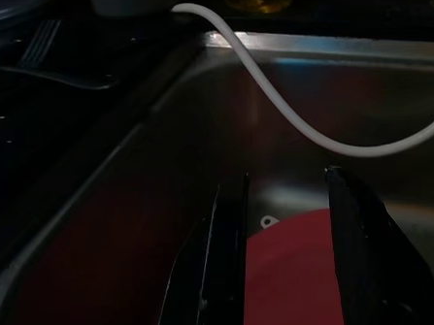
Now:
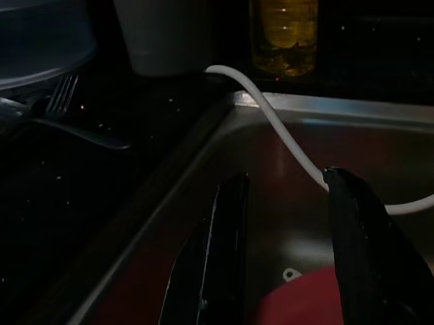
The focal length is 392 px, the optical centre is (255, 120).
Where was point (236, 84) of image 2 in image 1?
[206, 24]
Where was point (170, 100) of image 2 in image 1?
[133, 39]
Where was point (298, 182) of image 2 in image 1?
[274, 127]
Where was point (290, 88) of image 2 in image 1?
[265, 26]
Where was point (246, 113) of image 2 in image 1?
[217, 55]
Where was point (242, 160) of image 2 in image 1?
[213, 103]
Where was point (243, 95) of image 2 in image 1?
[214, 36]
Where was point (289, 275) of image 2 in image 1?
[267, 222]
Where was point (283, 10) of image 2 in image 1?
out of view
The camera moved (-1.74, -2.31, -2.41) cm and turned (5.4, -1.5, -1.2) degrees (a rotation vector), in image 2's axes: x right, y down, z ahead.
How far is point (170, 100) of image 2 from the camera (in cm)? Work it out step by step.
In image 1: (133, 39)
Lens distortion: small
Corrected for the turn = (133, 39) rotated by (-5.4, 1.5, 1.2) degrees = (147, 75)
Shift in y = 75 - 100 = -25 px
Pixels from centre = 75 - 120 = -45 px
Depth = (focal length * move down - pixels from centre * move ahead) / shift = (392 * (-2.31) - (-45) * (-2.41)) / (-25) = (-905.52 - 108.45) / (-25) = -1013.97 / (-25) = 40.6 cm
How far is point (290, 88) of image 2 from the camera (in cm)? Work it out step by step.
In image 1: (265, 26)
Lens distortion: small
Corrected for the turn = (265, 26) rotated by (-5.4, 1.5, 1.2) degrees = (277, 65)
Shift in y = 65 - 88 = -23 px
Pixels from centre = 65 - 120 = -55 px
Depth = (focal length * move down - pixels from centre * move ahead) / shift = (392 * (-2.31) - (-55) * (-2.41)) / (-23) = (-905.52 - 132.55) / (-23) = -1038.07 / (-23) = 45.1 cm
